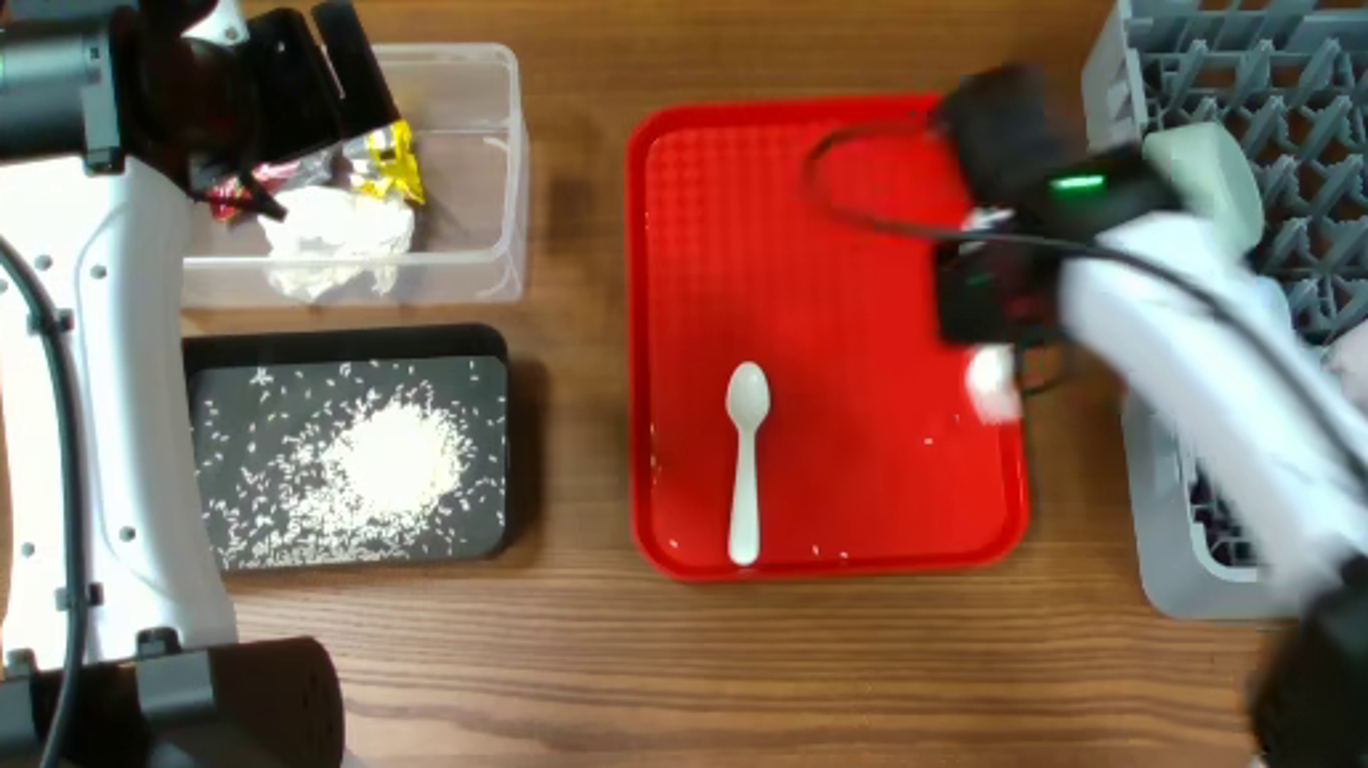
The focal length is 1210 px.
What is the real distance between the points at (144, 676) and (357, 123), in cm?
33.4
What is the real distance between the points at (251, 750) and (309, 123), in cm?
32.7
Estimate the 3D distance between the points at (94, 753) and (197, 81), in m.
0.268
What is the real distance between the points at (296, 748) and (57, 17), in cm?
28.3
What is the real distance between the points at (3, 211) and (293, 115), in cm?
20.5
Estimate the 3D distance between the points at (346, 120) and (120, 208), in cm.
20.2
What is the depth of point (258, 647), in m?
0.446
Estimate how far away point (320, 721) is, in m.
0.493
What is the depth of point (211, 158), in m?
0.558
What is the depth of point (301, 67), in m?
0.603
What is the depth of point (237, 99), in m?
0.556
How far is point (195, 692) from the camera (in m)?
0.406
